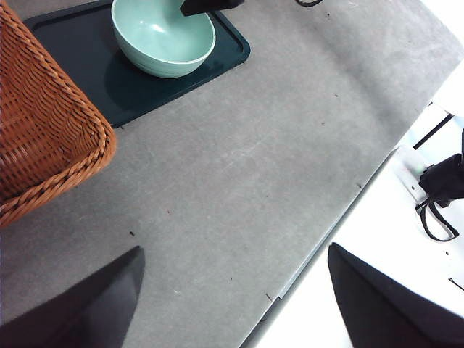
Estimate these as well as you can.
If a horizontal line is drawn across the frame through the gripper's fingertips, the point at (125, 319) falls below it.
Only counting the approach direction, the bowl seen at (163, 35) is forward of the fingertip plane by 37.8 cm.
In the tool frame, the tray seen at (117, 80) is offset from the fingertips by 14.5 cm to the left, 3.8 cm up and 30.5 cm forward.
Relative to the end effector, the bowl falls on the left.
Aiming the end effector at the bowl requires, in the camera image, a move up.
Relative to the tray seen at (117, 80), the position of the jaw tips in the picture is lower.
